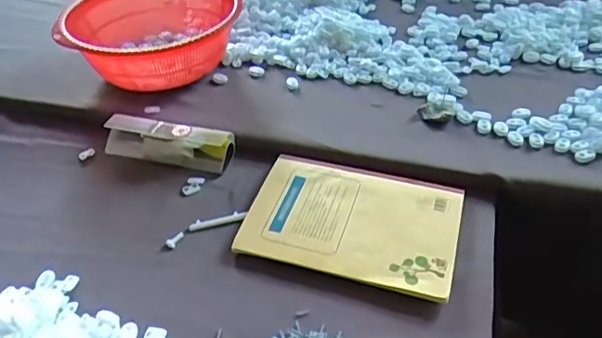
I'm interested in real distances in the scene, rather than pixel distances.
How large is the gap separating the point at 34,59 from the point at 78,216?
369 millimetres

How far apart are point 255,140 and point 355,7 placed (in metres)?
0.371

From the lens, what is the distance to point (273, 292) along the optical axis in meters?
0.485

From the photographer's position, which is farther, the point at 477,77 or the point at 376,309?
the point at 477,77

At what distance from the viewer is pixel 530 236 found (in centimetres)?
61.8

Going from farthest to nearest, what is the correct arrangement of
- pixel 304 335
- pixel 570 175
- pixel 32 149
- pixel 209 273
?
pixel 32 149
pixel 570 175
pixel 209 273
pixel 304 335

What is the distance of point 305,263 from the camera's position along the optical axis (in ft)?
1.629

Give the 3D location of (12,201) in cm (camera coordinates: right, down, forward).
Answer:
(-32.8, 3.6, 59.6)

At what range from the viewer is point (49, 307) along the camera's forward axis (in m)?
0.482

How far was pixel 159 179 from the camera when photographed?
0.608m

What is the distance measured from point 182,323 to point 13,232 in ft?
0.748

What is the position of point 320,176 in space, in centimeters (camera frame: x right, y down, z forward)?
(2.2, 0.9, 58.2)

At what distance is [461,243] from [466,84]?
11.25 inches

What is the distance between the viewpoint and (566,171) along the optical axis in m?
0.565

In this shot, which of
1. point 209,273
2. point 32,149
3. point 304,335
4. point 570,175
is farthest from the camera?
point 32,149

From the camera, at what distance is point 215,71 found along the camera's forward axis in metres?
0.745

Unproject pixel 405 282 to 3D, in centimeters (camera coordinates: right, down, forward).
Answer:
(9.4, 10.3, 47.3)

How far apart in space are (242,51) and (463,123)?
340 millimetres

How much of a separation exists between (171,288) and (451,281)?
258mm

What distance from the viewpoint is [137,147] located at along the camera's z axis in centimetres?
63.7

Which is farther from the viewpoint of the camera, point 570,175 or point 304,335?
point 570,175

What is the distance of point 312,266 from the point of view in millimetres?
495

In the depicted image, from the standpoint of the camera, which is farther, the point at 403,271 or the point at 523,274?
the point at 523,274
